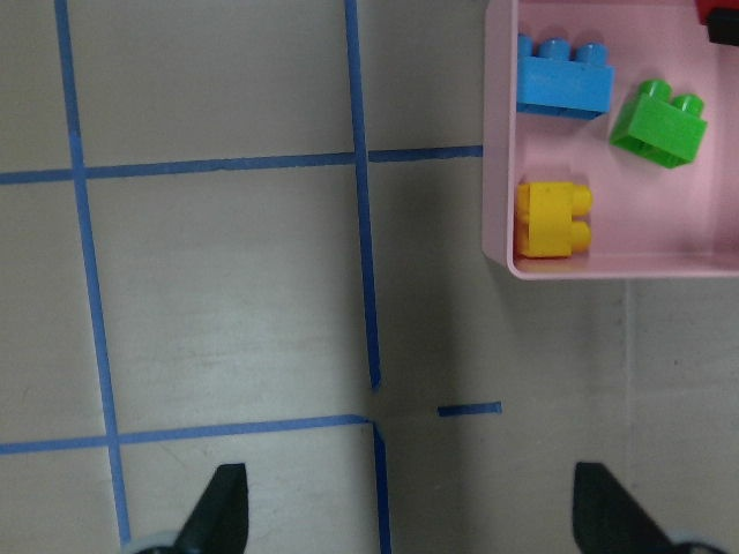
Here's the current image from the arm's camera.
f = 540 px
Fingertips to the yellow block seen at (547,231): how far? 33 cm
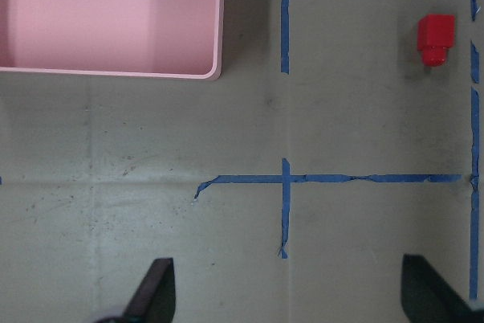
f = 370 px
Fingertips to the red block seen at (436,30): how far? 38 cm
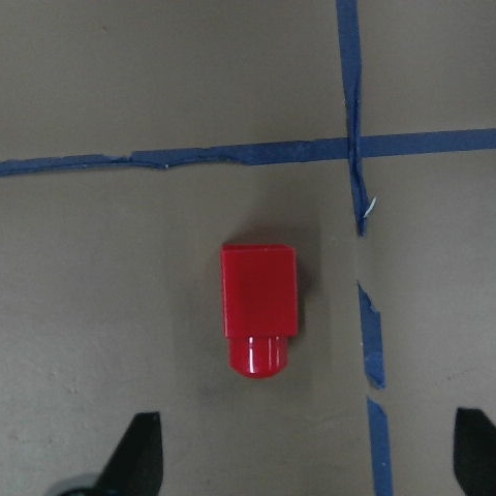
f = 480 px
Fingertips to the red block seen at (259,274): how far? 6 cm
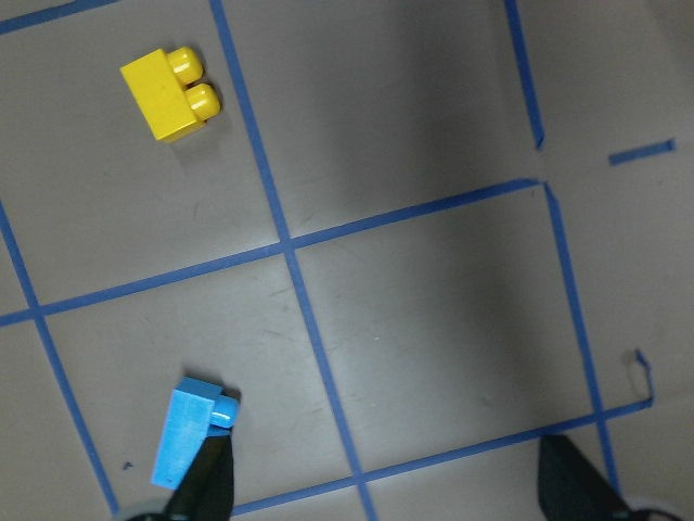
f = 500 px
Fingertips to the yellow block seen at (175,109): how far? 34 cm
